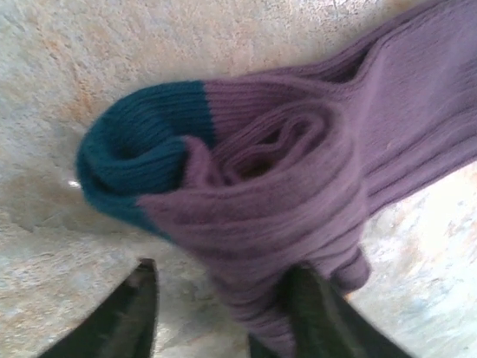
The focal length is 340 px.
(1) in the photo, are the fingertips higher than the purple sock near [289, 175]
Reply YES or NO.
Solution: NO
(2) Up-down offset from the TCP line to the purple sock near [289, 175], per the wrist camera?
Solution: Up: 0.033 metres
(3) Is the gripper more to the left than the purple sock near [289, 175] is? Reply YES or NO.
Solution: YES
